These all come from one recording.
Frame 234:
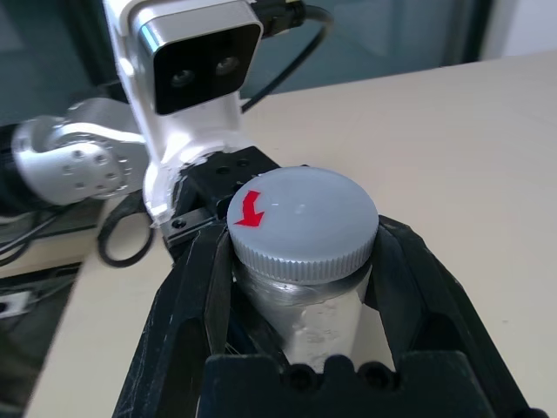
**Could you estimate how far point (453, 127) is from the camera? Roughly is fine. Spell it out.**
Four hundred sixty-seven millimetres

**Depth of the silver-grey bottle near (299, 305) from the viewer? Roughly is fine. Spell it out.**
One hundred seventeen millimetres

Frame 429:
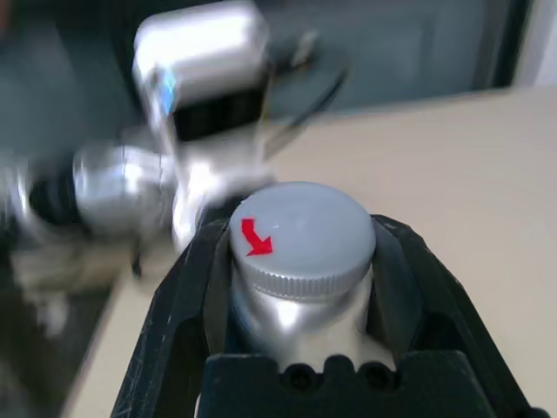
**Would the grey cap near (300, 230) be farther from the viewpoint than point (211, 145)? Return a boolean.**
False

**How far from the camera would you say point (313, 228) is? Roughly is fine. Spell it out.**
One hundred fifteen millimetres

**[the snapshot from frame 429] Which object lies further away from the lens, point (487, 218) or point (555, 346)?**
Point (487, 218)

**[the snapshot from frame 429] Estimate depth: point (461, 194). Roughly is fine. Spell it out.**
Four hundred thirty millimetres

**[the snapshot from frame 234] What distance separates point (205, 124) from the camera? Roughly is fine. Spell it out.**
One hundred sixty-nine millimetres

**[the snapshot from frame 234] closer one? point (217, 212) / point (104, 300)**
Point (217, 212)

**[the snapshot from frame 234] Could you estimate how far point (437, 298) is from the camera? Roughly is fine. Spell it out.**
Eighty-four millimetres

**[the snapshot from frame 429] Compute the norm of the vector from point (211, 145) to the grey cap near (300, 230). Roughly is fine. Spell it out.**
Seventy-nine millimetres

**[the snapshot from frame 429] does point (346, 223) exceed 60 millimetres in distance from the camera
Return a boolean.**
True

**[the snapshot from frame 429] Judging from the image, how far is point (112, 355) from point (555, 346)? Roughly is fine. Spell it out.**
Three hundred sixty-one millimetres

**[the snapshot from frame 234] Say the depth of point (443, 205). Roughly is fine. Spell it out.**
Three hundred fifty-five millimetres

